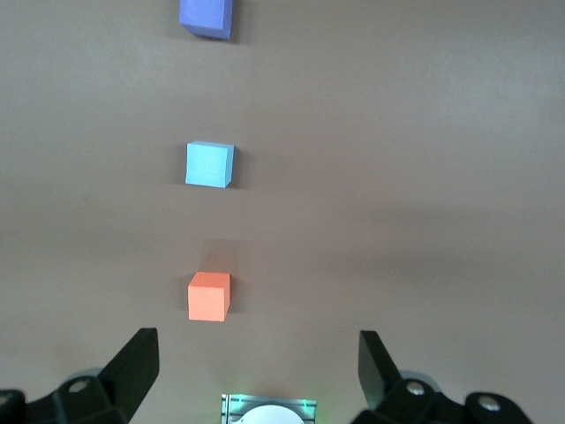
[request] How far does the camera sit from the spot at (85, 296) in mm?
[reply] approx. 632 mm
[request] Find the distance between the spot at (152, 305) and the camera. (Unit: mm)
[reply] approx. 636 mm
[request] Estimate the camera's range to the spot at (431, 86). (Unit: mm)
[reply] approx. 533 mm
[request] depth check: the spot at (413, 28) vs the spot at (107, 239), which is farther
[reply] the spot at (107, 239)
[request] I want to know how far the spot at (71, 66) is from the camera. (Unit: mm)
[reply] approx. 527 mm
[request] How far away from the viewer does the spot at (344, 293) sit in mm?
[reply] approx. 628 mm
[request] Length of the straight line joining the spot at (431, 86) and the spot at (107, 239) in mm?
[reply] approx. 602 mm
